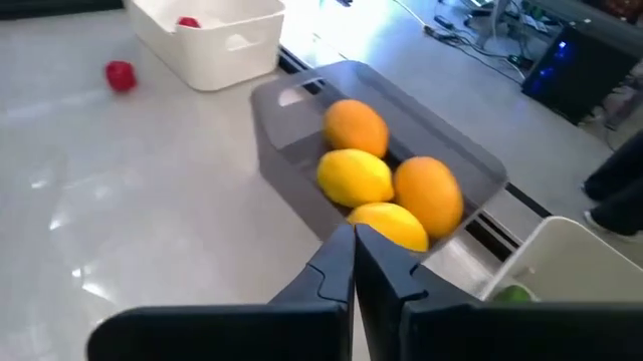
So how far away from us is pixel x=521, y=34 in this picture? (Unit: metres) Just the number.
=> 2.782
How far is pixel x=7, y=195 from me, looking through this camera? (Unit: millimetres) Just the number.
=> 258
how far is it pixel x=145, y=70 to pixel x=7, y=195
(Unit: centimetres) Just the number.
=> 20.2
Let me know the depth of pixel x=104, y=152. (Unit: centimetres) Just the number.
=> 30.2
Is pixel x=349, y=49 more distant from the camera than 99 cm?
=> yes
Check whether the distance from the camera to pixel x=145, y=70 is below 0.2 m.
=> no
